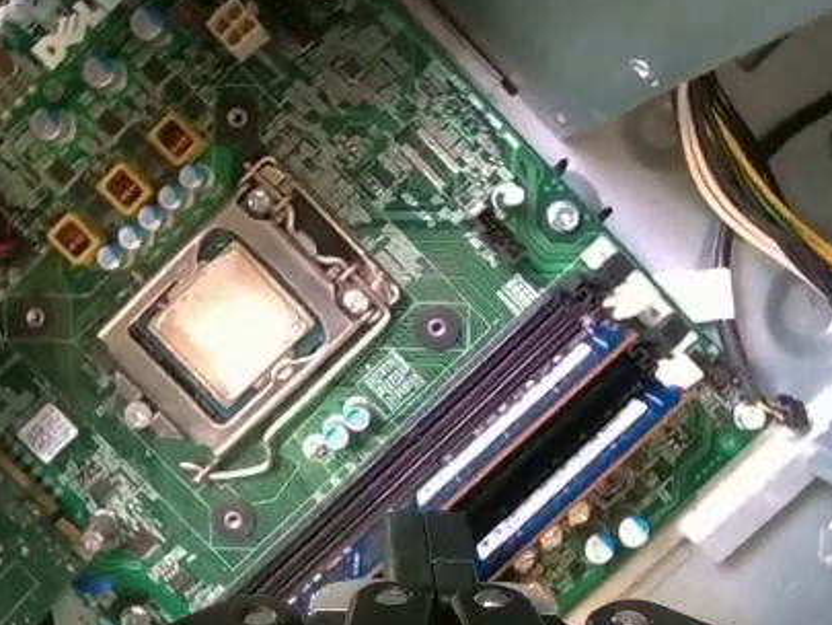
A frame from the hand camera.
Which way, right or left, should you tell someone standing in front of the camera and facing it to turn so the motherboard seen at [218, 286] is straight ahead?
Right

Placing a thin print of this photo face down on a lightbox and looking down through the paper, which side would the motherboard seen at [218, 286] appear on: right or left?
Right

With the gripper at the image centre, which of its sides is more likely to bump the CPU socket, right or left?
Left

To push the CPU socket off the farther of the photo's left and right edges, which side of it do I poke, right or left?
Left

